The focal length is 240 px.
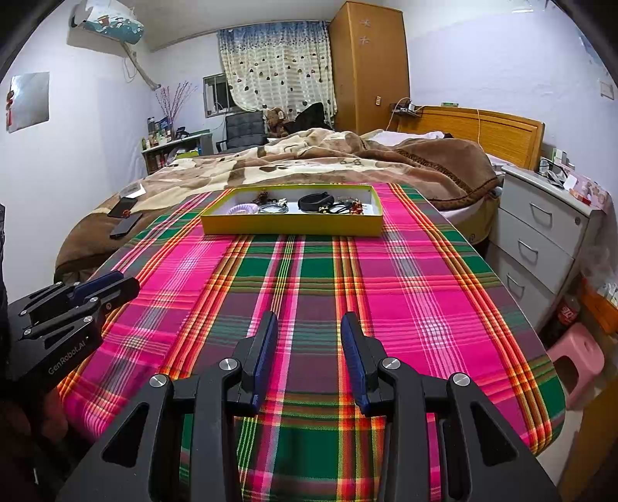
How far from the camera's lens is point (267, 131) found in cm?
240.0

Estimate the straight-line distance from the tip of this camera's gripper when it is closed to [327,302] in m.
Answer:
0.096

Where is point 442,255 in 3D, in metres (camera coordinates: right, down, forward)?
(0.179, -0.006, 0.278)

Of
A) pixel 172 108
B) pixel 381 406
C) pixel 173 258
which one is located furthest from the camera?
pixel 172 108

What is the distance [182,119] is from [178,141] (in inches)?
17.88

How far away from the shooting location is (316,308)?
0.218m

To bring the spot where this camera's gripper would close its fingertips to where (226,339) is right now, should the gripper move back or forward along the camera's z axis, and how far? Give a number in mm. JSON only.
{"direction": "forward", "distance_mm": 60}

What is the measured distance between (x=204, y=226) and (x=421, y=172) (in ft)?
2.719

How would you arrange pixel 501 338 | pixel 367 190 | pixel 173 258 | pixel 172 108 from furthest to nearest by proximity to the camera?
pixel 172 108, pixel 367 190, pixel 173 258, pixel 501 338

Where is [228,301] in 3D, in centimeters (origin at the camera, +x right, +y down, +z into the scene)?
(-8.0, 4.3, 23.0)

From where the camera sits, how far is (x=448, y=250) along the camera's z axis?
28.5 cm

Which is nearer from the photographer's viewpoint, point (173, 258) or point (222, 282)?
point (222, 282)

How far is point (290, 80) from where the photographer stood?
2179 mm

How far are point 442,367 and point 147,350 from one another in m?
0.253

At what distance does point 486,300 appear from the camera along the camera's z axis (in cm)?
20.2

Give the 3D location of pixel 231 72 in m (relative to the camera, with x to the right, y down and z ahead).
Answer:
(-0.870, -2.160, 2.007)

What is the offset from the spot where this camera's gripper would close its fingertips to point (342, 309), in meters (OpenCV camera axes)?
(0.031, 0.010, 0.085)

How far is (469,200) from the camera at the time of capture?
0.669m

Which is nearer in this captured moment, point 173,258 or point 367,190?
point 173,258

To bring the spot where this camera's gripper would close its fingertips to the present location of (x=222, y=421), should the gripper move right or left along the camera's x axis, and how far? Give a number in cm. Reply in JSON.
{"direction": "left", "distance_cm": 2.5}

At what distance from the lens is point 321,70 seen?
2.105m

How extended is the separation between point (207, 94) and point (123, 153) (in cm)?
125.9

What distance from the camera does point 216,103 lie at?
2.258 meters

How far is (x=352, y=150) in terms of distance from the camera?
131.4 centimetres

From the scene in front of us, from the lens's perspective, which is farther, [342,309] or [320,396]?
[342,309]

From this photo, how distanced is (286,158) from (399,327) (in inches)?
47.05

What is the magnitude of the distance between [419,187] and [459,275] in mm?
583
